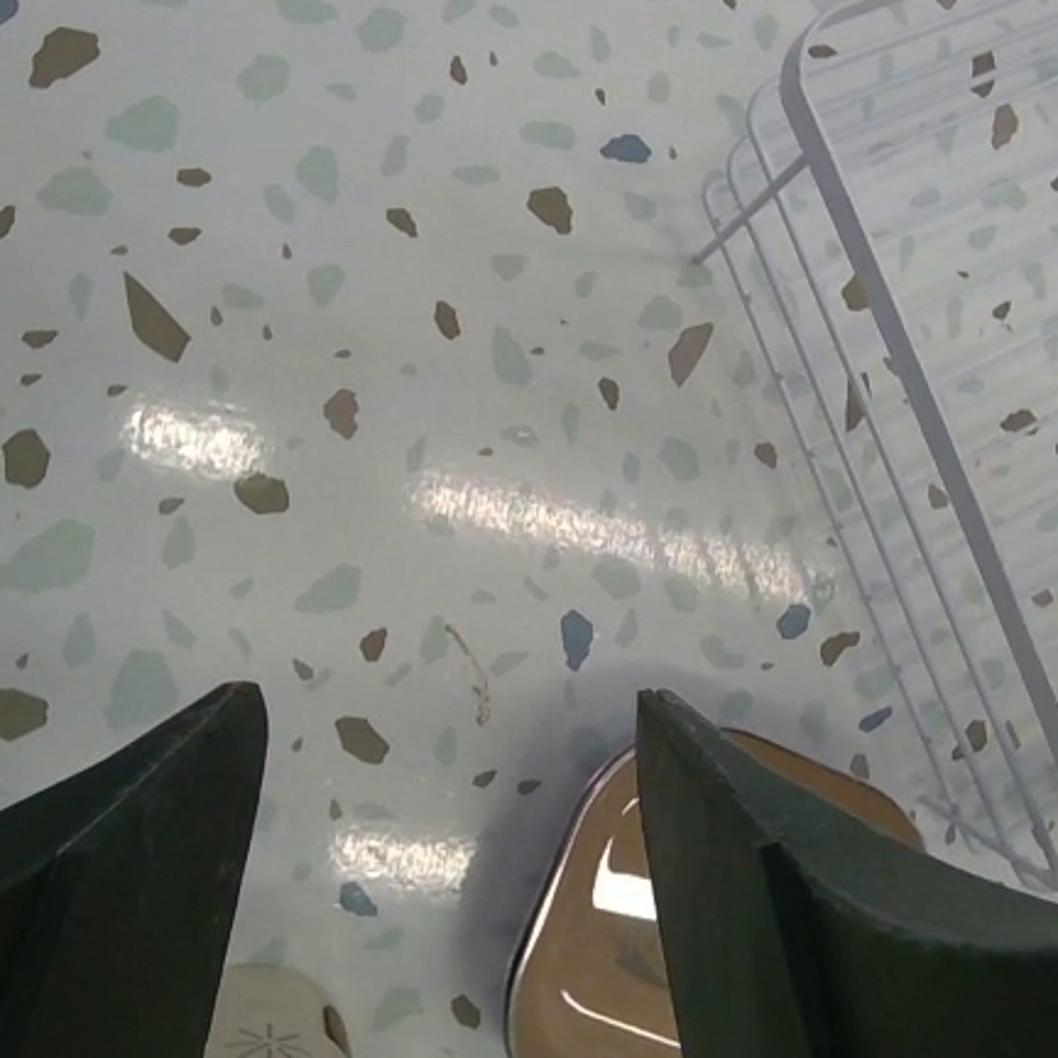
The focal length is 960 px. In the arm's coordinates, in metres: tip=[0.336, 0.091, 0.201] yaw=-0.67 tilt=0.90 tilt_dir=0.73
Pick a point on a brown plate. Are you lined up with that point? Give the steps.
Brown plate: pixel (591, 1024)
Spot straight below the gripper: (355, 634)
Gap right in the picture: about 0.084 m
Gap up in the picture: about -0.140 m
Picture right, in the arm's axes = (cos(yaw), sin(yaw)) = (cos(-0.67), sin(-0.67)) = (0.784, -0.621)
Picture up, in the arm's axes = (-sin(yaw), cos(yaw)) = (0.621, 0.784)
Move = gap right * picture right + gap up * picture up = 0.084 * (0.784, -0.621) + (-0.140) * (0.621, 0.784) = (-0.021, -0.162) m
Goal = tip + move = (0.336, 0.091) + (-0.021, -0.162) = (0.315, -0.071) m
Length of the move = sqrt((-0.021)^2 + (-0.162)^2) = 0.163 m
Lined up (within 0.02 m)? 0.163 >= 0.02, so no
